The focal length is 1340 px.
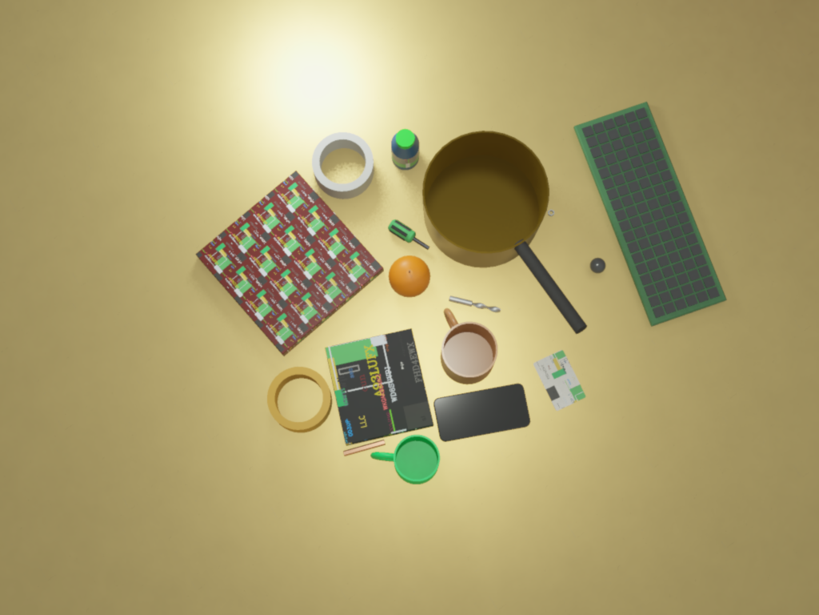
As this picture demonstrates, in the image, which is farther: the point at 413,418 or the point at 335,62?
the point at 335,62

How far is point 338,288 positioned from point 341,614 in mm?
515

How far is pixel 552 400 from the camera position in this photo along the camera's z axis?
2163mm

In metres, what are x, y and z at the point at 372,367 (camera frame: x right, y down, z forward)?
(-0.059, 0.096, 2.145)

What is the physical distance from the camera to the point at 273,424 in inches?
84.91

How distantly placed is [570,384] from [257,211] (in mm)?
581

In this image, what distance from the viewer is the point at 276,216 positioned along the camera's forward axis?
2196mm

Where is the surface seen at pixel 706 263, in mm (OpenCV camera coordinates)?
(484, -72, 2190)

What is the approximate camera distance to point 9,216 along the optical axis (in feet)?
7.29

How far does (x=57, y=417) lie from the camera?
2.16m

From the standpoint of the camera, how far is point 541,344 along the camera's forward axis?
2181 millimetres

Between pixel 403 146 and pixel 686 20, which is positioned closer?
pixel 403 146

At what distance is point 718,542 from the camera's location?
212.1 centimetres

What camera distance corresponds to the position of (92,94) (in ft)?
7.42

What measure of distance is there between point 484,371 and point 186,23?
2.588 ft

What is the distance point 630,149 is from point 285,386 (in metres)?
0.69
